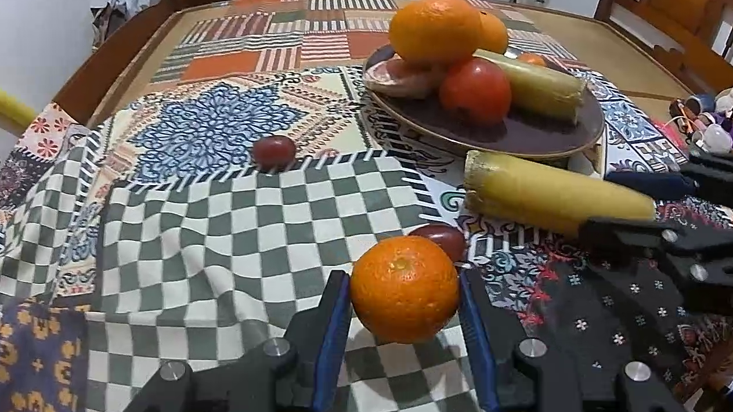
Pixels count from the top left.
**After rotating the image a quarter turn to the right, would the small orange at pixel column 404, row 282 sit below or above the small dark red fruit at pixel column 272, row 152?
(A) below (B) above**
(A) below

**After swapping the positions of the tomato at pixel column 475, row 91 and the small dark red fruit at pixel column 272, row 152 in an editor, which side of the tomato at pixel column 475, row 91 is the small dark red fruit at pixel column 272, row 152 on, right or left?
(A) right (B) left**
(A) right

